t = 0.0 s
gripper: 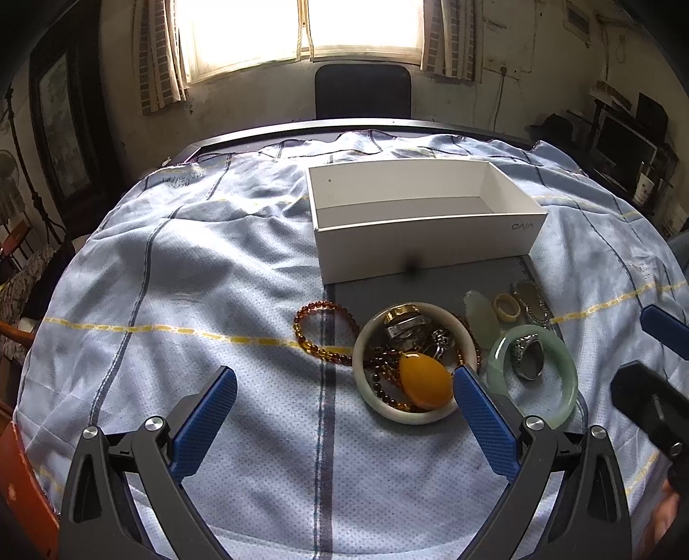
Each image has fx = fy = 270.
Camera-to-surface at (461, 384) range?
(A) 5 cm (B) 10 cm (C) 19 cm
B
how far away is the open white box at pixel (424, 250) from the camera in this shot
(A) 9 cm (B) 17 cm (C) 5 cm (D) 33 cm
B
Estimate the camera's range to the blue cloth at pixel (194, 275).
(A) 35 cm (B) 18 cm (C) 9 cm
B
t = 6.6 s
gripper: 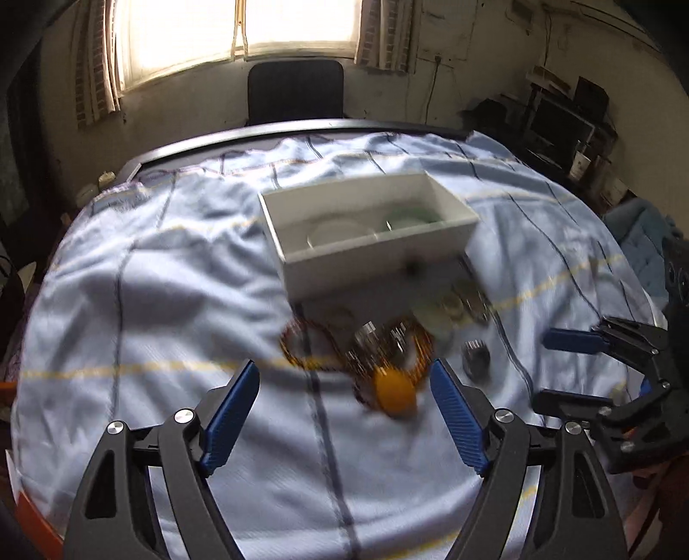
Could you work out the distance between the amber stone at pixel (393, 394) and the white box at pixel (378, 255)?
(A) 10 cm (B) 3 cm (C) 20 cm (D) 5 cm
A
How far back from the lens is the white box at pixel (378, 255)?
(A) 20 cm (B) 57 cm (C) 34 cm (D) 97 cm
A
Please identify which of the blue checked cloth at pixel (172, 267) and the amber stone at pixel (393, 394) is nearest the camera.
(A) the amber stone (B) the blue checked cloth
A
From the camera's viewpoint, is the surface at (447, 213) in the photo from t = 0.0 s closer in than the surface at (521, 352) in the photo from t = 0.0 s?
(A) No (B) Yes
A
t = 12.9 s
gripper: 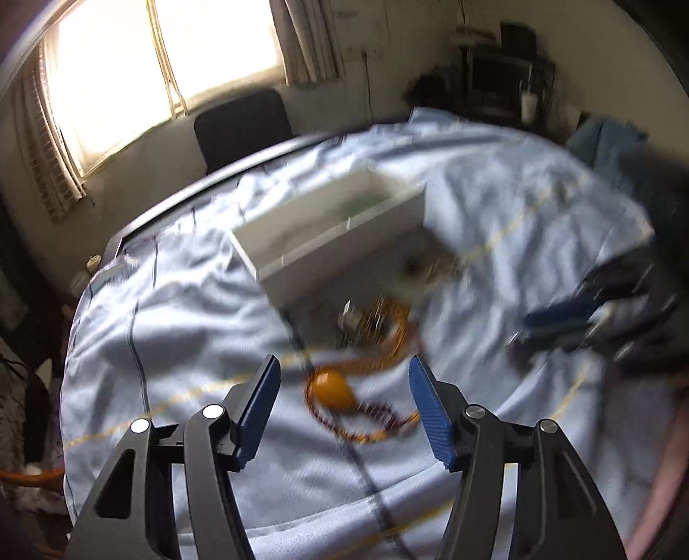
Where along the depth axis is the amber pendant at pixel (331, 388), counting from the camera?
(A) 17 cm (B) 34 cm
A
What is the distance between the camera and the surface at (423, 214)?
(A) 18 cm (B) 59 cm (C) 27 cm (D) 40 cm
C
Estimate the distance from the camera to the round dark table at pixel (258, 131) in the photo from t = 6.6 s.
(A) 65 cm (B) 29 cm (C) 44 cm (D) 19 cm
C
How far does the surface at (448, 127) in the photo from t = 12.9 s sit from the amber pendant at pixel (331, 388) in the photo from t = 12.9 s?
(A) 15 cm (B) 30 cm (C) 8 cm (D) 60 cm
D
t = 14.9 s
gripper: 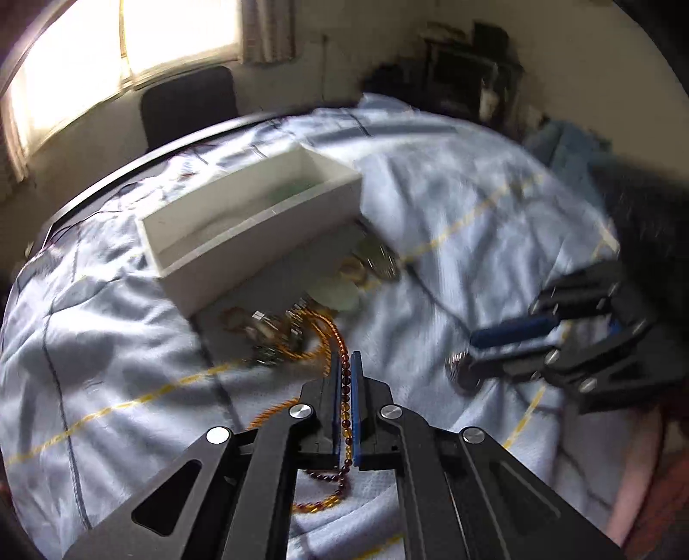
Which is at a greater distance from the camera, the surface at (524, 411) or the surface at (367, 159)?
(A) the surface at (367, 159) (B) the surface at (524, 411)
A
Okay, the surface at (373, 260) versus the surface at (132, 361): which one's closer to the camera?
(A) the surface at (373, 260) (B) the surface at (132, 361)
B
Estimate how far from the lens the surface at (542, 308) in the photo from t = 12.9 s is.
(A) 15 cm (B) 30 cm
A
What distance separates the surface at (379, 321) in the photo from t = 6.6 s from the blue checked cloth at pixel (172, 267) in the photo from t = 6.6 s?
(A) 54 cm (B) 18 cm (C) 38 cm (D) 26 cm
B
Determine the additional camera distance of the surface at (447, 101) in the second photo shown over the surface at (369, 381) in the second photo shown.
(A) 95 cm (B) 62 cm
A
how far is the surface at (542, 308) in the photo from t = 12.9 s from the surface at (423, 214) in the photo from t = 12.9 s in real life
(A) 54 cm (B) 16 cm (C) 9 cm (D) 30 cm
B
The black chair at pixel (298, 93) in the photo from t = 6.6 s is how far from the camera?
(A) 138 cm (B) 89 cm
B
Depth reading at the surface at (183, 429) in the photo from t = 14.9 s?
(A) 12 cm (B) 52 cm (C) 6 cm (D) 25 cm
A
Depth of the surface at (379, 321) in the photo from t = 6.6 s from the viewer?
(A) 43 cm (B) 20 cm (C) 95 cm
B
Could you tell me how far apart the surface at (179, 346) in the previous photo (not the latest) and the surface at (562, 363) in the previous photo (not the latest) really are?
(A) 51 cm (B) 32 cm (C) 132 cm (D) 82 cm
B
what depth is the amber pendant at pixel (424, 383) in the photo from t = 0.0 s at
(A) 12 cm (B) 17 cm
A
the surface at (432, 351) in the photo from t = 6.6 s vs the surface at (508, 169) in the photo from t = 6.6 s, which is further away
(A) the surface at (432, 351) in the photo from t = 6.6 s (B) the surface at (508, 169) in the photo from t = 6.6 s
B
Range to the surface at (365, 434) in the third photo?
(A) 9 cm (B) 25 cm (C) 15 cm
C
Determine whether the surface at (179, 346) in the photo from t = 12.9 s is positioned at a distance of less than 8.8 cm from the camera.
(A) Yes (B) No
B
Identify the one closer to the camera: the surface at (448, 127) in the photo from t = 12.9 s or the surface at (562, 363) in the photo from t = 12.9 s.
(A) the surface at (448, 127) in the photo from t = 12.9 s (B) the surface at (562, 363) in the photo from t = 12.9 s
B
